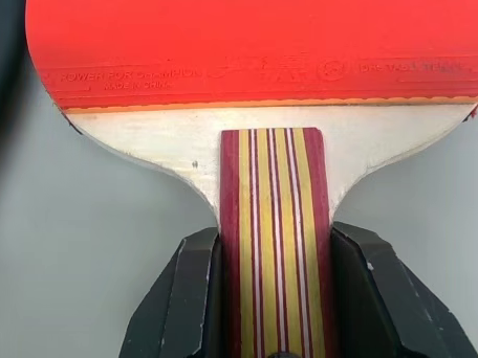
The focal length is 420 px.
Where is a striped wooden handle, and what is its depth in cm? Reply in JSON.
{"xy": [275, 221], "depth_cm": 8.9}
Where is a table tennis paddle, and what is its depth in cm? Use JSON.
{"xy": [268, 70], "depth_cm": 11.2}
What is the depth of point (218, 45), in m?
0.114
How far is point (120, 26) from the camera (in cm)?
11.5
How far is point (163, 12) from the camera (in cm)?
11.6
